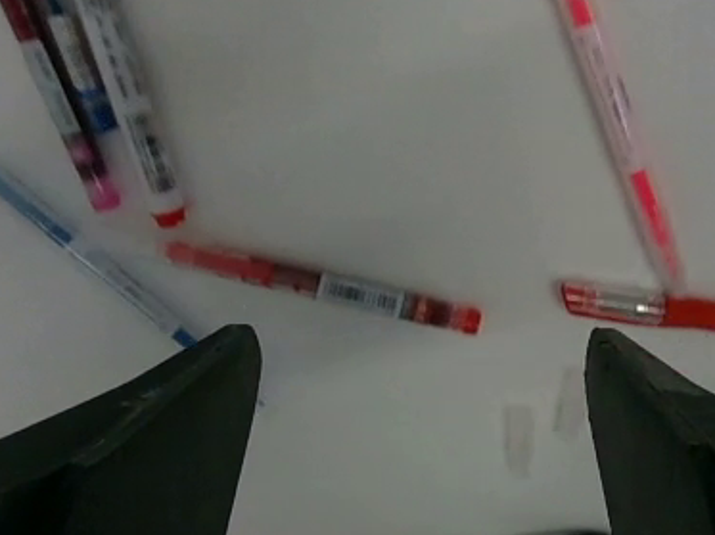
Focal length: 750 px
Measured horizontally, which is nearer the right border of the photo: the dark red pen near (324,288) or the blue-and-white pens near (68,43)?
The dark red pen.
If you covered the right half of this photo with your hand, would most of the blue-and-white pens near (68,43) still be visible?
Yes.
